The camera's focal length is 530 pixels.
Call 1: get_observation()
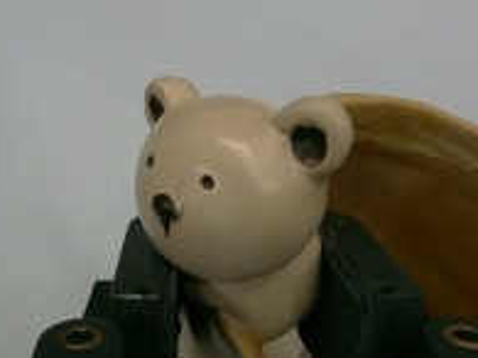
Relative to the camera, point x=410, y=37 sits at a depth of 0.260 m.
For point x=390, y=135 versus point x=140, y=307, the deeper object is point x=390, y=135.
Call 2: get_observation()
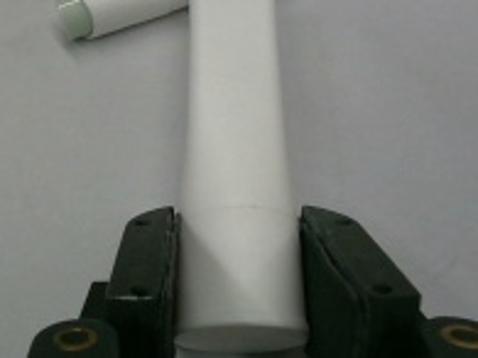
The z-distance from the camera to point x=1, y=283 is 0.109 m.
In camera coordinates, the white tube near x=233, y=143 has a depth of 0.089 m.
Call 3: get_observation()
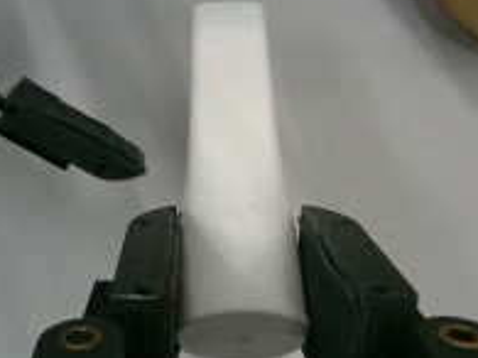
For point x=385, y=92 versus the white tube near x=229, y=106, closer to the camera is the white tube near x=229, y=106.
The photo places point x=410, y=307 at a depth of 0.069 m.
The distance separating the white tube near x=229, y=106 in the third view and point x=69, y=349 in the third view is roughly 0.057 m.
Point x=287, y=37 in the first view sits 0.260 m from the camera.
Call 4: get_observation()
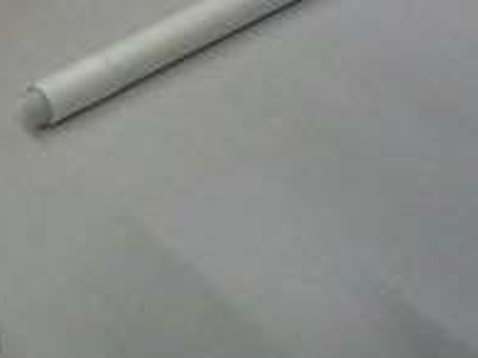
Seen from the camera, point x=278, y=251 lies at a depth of 0.130 m.
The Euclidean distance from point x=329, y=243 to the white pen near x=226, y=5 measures 0.078 m.
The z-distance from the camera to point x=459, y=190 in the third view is 0.183 m.
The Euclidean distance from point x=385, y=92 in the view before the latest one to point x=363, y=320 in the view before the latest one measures 0.147 m.
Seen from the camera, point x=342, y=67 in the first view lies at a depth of 0.250 m.
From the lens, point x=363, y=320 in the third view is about 0.069 m away.
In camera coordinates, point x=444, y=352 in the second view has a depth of 0.064 m.
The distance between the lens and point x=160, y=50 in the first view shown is 0.255 m.
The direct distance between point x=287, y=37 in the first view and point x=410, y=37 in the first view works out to 0.057 m.
